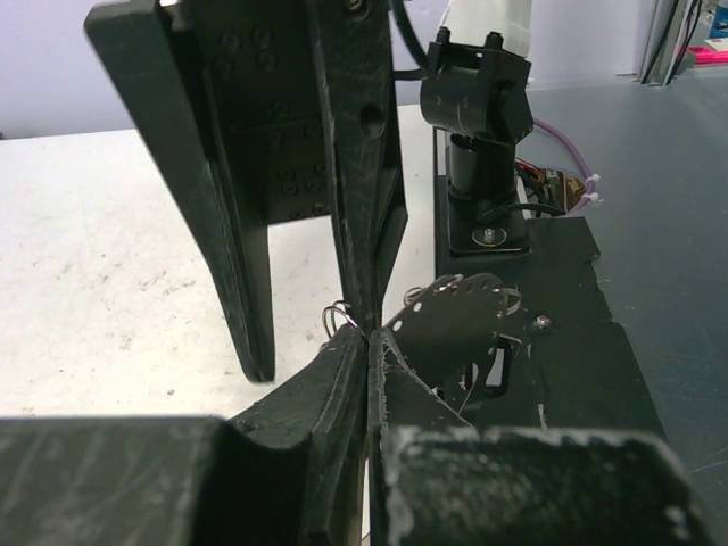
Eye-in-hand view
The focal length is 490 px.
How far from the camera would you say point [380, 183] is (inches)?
6.3 in

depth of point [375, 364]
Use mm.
108 mm

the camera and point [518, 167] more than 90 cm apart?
no

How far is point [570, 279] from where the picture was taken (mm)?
394 mm

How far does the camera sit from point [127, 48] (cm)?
14.1 cm

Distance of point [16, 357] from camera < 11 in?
no

